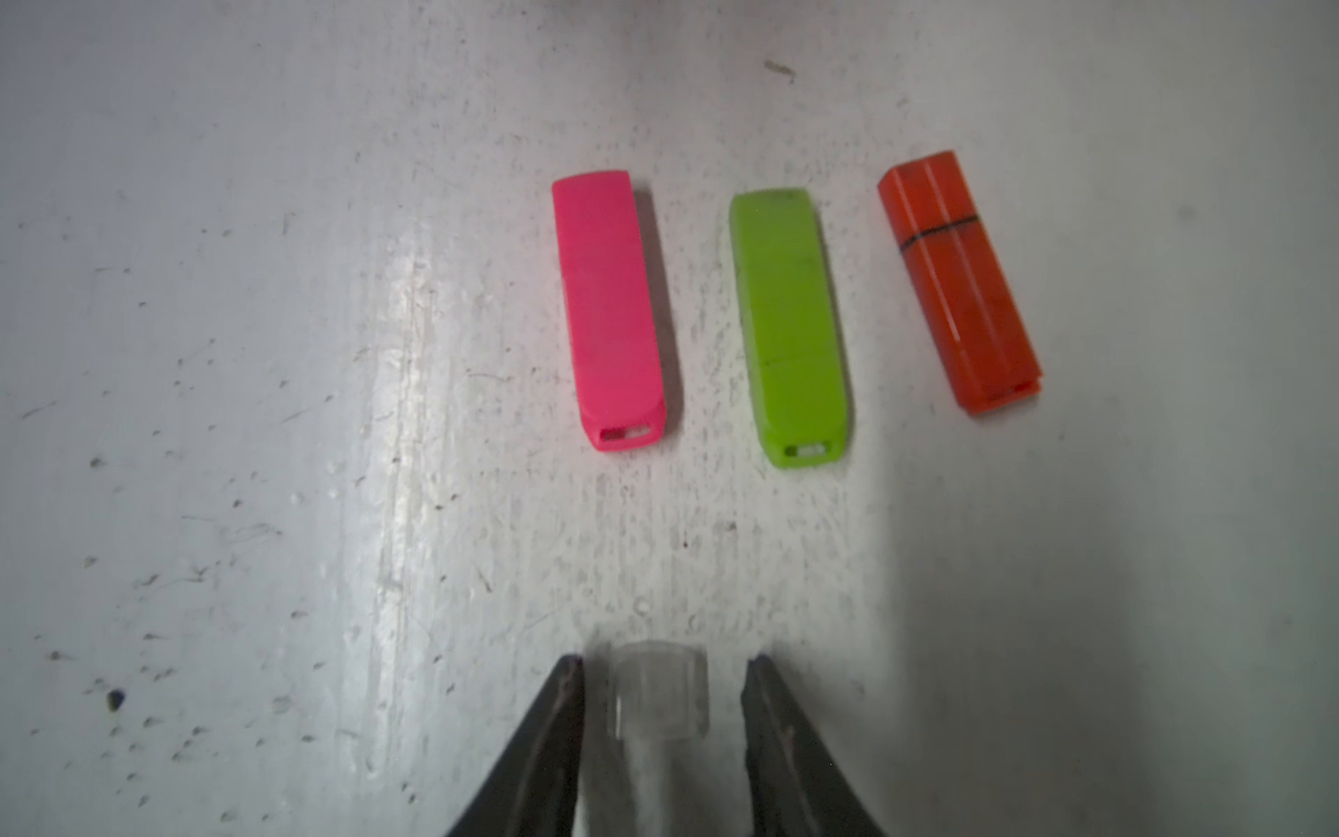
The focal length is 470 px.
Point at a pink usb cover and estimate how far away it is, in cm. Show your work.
Location: (611, 326)
Edge pixels: (568, 316), (650, 305)
Span in pixels = √((650 − 568)² + (316 − 305)²) = 83 px
Actual span ≈ 1.7 cm
Depth = focal length × actual span ÷ span in pixels = 470 × 1.7 ÷ 83 = 9.6 cm
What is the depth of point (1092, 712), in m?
0.098
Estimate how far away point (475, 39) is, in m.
0.115
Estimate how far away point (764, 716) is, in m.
0.080
